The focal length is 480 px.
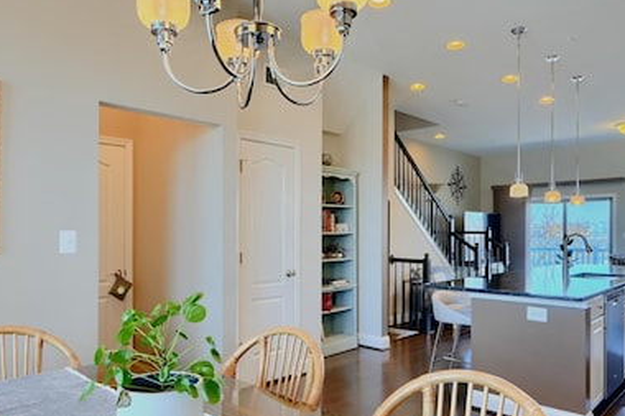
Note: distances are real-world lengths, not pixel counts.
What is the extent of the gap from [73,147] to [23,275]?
77 cm

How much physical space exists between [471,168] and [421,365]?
6.99 metres

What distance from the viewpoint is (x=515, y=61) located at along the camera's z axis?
16.3 feet

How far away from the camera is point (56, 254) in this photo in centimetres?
271

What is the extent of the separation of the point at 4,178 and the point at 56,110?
1.56ft

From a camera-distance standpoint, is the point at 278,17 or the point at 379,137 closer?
the point at 278,17

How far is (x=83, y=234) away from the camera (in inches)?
111

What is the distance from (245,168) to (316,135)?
936mm

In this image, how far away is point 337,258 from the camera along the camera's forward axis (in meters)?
5.34

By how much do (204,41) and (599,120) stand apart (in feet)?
21.3

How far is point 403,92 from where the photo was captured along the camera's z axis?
20.3ft

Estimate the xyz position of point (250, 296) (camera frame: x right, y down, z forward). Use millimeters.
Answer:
(-523, 751, 4028)

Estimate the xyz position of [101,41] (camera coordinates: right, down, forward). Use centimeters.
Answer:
(-127, -99, 292)

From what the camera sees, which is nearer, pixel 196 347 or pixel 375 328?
pixel 196 347

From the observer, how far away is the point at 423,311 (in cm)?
646

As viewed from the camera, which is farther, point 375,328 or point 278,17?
point 375,328

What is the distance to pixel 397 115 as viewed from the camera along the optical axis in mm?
7455

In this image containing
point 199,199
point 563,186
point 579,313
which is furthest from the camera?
point 563,186

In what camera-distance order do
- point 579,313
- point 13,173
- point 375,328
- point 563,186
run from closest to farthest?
1. point 13,173
2. point 579,313
3. point 375,328
4. point 563,186

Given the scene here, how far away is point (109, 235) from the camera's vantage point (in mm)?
4212

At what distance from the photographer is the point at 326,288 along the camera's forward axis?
520cm

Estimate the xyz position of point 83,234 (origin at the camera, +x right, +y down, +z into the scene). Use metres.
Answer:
(-1.36, 0.16, 2.82)

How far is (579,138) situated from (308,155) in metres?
6.66
